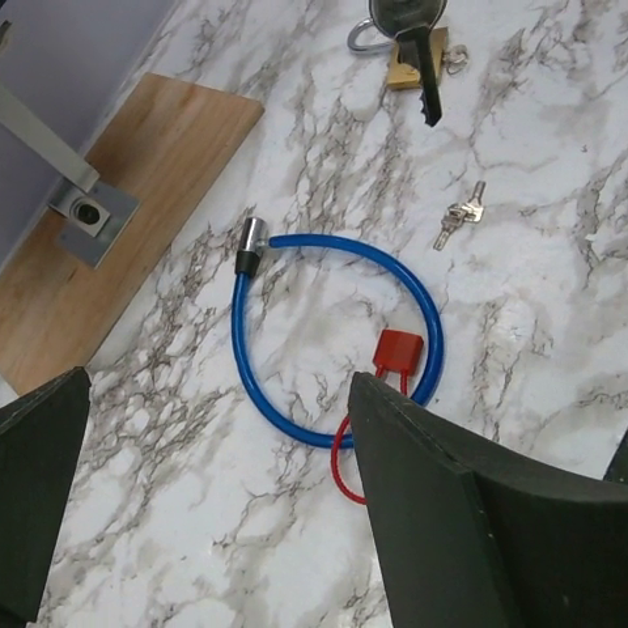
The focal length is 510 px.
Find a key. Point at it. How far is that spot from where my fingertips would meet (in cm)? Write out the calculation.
Where the fingertips would meet: at (218, 385), depth ≈ 14.9 cm
Key: at (455, 215), depth ≈ 44.9 cm
Ahead = object depth − fingertip depth = 44.9 − 14.9 = 30.0 cm
Right of the fingertips ≈ 19.6 cm
Down from the fingertips ≈ -11.1 cm
Total distance = √(ahead² + right² + down²) = √(30.0² + 19.6² + (-11.1)²) = 37.5 cm
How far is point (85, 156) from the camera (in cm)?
70.8
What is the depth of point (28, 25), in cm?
64.0
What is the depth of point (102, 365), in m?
0.572
